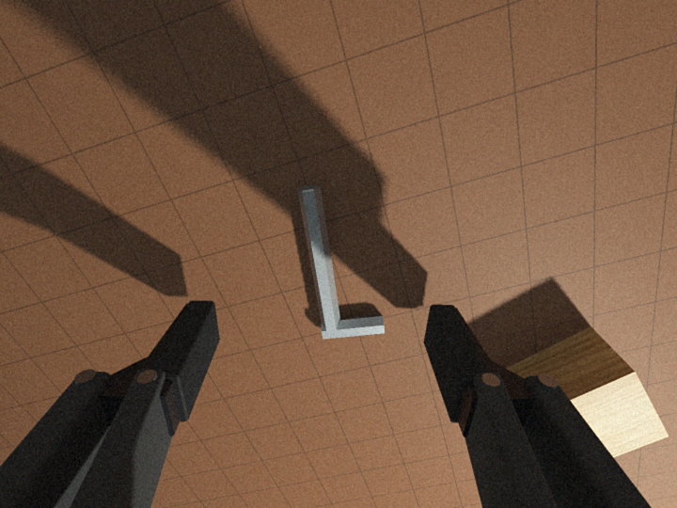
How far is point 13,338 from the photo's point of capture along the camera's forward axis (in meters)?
0.15

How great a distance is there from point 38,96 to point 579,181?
6.58 inches

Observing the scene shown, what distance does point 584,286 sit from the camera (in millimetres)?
136

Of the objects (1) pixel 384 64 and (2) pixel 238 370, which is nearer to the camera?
(1) pixel 384 64

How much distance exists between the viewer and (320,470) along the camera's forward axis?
0.18 m

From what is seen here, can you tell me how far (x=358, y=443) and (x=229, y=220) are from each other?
12.3 cm

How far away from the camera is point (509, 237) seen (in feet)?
0.42

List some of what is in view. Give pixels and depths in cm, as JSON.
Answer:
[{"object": "block", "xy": [599, 389], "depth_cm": 12.6}, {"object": "hex key", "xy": [326, 273], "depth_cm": 12.6}]

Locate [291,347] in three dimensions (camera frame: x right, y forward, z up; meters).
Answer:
(-0.019, 0.149, -0.038)

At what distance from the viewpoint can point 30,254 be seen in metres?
0.13

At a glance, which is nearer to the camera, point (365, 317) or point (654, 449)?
point (365, 317)

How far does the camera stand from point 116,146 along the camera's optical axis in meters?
0.11

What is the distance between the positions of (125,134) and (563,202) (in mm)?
141

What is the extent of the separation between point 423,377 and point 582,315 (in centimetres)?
6.6

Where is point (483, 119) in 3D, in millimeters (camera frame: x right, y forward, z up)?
(43, 110, 40)

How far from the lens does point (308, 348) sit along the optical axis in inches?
5.89

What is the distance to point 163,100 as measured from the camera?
10.8 centimetres

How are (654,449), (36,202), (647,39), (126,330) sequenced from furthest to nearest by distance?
1. (654,449)
2. (126,330)
3. (36,202)
4. (647,39)
